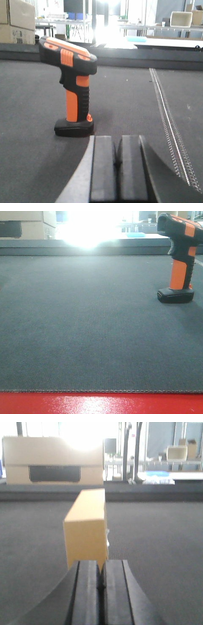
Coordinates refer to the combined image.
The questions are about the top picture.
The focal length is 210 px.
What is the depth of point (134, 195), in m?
0.077
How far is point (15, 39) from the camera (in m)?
1.070
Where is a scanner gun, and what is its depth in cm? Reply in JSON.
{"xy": [75, 84], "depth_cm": 38.9}
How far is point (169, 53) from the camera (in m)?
0.951
